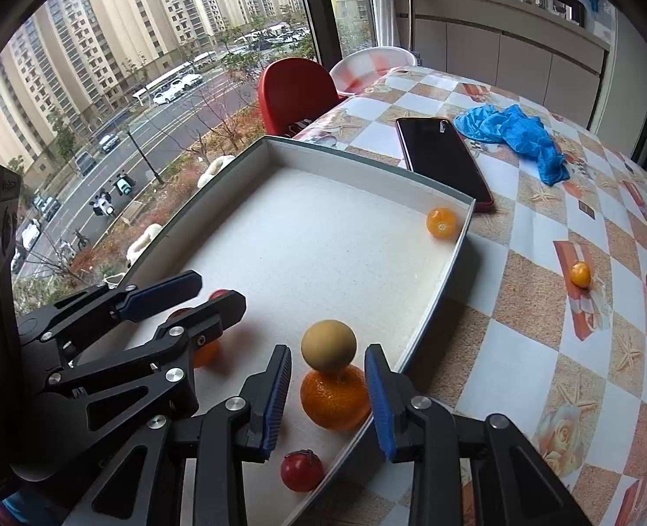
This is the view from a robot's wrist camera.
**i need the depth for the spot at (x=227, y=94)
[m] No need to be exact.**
2.64 m.

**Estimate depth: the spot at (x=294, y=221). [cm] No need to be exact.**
22 cm.

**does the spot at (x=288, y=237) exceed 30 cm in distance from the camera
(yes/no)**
No.

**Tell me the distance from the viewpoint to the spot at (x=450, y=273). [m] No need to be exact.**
0.14 m.

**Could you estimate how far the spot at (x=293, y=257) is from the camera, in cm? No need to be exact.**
20 cm.

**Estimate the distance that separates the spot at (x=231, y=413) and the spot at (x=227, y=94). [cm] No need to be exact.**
352 cm.

